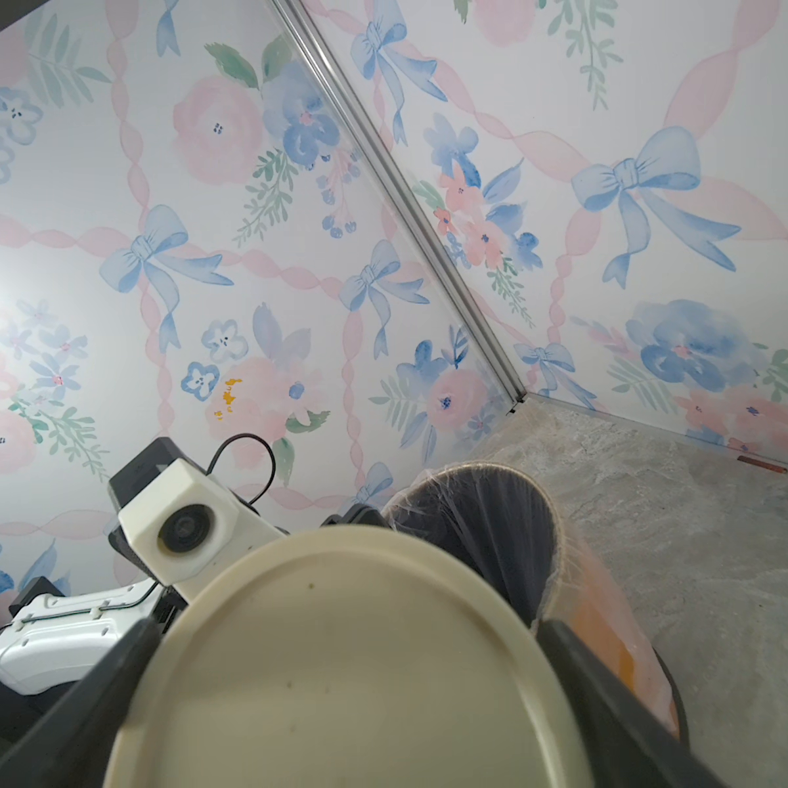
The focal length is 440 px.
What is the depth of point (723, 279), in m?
0.46
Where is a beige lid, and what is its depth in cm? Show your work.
Position in the image: (430, 671)
Edge pixels: (153, 656), (544, 656)
Apparent span = 544 − 153 = 391 px
Actual span ≈ 7.4 cm
Distance from the camera = focal length × actual span / apparent span = 440 × 7.4 / 391 = 8.3 cm
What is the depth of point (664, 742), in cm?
6.2
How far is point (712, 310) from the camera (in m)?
0.50
